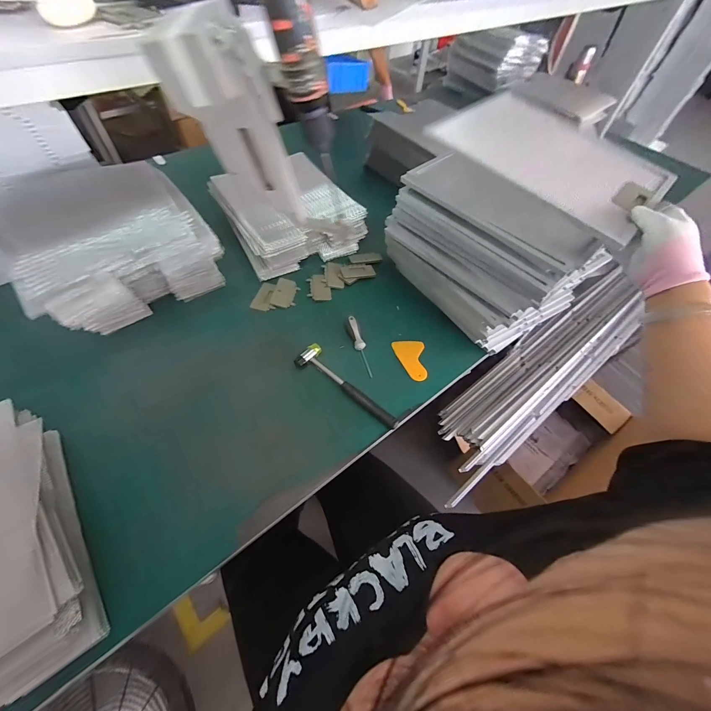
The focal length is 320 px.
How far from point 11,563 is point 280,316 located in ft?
1.807

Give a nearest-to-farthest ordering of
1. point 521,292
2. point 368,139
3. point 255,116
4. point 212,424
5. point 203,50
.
point 203,50
point 255,116
point 521,292
point 212,424
point 368,139

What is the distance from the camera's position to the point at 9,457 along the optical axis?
446mm

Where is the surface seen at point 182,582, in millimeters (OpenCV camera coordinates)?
(-285, 373, 525)

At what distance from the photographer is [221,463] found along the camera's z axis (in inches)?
25.72

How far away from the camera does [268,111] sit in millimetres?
288

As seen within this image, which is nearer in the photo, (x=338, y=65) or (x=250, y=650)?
(x=250, y=650)

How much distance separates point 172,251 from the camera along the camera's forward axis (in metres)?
0.543

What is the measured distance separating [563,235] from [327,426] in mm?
580

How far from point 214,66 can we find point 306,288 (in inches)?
21.26

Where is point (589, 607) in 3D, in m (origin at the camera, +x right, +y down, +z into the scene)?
(0.086, 0.092, 0.117)

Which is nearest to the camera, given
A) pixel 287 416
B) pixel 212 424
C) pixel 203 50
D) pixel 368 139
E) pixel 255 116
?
pixel 203 50

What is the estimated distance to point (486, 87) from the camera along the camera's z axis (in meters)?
1.502

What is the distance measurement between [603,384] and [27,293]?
4.929 ft

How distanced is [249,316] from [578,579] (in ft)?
2.342

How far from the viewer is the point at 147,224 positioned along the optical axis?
1.839 ft

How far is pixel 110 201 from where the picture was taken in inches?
31.47

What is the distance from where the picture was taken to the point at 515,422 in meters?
0.791

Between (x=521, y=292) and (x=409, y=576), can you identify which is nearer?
(x=409, y=576)

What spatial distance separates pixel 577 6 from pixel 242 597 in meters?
2.164

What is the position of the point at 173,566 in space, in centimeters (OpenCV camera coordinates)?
(-30.0, 34.9, 52.6)

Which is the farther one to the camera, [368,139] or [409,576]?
[368,139]

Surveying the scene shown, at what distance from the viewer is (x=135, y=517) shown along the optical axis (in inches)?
20.19
